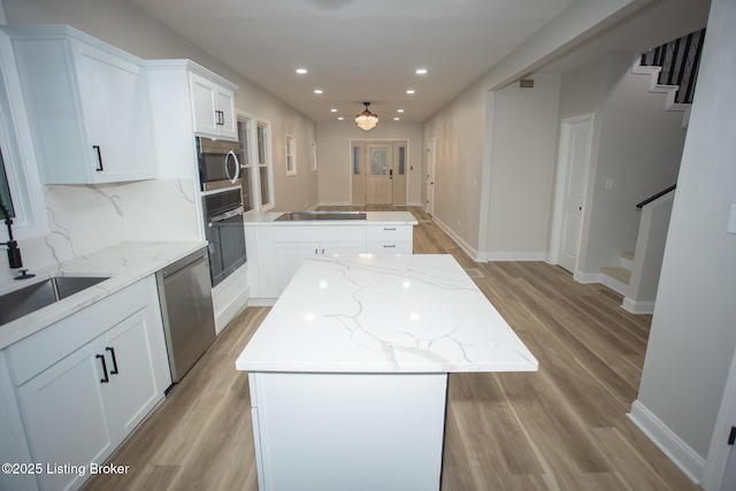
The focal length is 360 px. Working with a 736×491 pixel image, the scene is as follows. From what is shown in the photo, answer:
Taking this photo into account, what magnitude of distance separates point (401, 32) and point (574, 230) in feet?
11.0

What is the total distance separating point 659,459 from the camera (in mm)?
1879

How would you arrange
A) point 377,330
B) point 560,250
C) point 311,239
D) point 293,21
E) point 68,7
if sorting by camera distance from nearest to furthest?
point 377,330 → point 68,7 → point 293,21 → point 311,239 → point 560,250

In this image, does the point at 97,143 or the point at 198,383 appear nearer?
the point at 97,143

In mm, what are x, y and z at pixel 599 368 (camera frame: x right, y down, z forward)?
(1718, 912, 2680)

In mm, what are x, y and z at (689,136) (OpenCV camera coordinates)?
(1607, -546, 1807)

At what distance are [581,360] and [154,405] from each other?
301 centimetres

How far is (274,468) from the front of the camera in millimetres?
1328

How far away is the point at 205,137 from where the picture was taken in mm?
2752

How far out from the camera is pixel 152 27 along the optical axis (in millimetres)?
2863

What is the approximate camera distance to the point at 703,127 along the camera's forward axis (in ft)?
5.64

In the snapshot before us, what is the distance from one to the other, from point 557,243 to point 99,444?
5.39 meters

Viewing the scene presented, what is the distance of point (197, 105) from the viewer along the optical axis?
264 centimetres

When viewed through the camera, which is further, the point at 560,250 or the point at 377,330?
the point at 560,250

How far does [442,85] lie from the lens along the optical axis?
18.3 ft

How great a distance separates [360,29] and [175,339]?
2906 millimetres

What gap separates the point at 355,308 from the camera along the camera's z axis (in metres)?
1.54

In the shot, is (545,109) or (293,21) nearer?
(293,21)

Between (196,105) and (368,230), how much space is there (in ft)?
6.05

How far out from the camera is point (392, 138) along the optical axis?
11.2 metres

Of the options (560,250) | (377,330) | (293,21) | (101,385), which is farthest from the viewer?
(560,250)

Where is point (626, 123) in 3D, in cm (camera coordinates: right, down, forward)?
(292, -138, 409)

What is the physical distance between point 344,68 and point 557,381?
409cm
